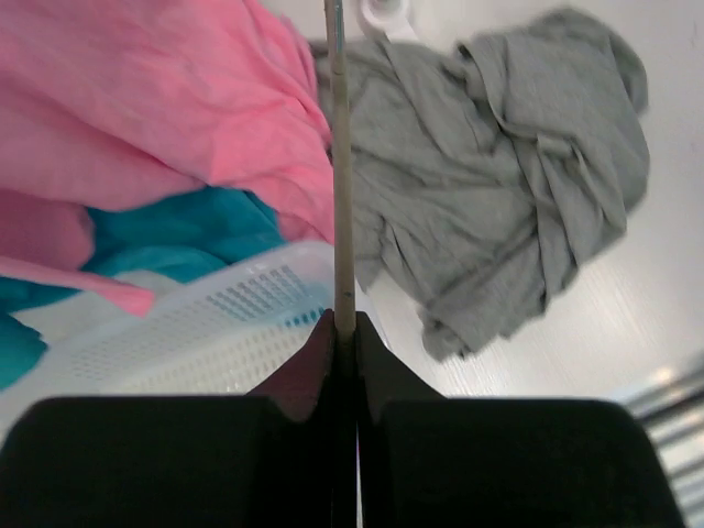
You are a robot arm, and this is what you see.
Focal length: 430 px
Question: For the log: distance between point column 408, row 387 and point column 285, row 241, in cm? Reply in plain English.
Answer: The direct distance between point column 408, row 387 and point column 285, row 241 works out to 36.9 cm.

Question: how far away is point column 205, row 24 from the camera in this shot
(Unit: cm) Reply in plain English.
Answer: Along the camera's viewing axis, point column 205, row 24 is 42.9 cm out.

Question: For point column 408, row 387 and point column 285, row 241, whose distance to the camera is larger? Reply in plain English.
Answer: Looking at point column 408, row 387 and point column 285, row 241, the one further back is point column 285, row 241.

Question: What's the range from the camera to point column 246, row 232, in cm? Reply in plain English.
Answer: In camera coordinates, point column 246, row 232 has a depth of 44.8 cm.

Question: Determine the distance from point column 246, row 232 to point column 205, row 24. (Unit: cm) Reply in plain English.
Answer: A straight line from point column 246, row 232 to point column 205, row 24 would be 21.3 cm long.

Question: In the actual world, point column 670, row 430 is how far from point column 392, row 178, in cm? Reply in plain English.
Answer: Going straight from point column 670, row 430 to point column 392, row 178 covers 36.4 cm.

